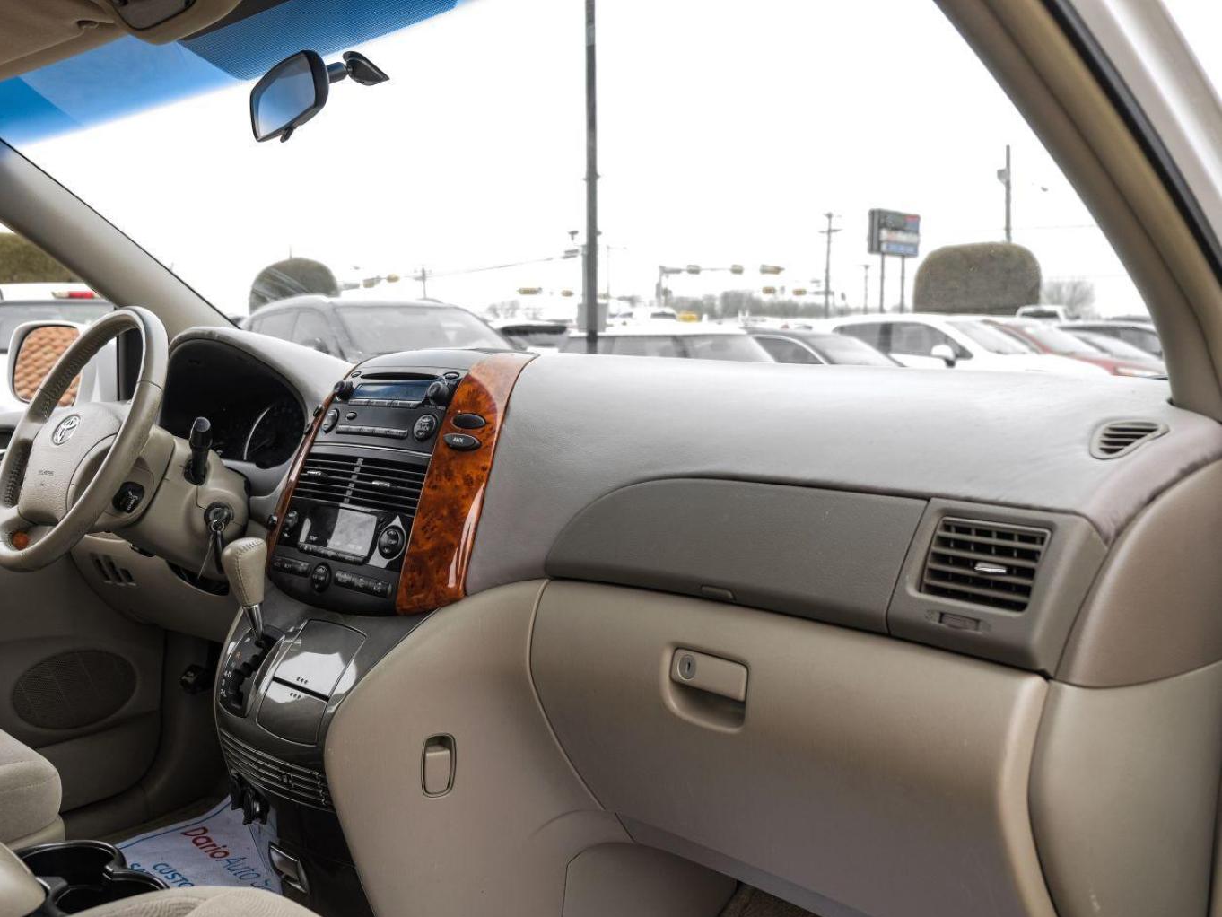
The range from the camera to the car radio is 2.37 m.
The distance between the lens and the gear shift lever is 2.37 m.
Looking through the camera, the cup holder is about 2.18 m away.
Between the center console and the spot at pixel (1113, 580), the object deeper in the scene is the center console.
In the real scene, the cup holder at (82, 877) and the gear shift lever at (247, 577) are separated by 0.46 m, point to point.
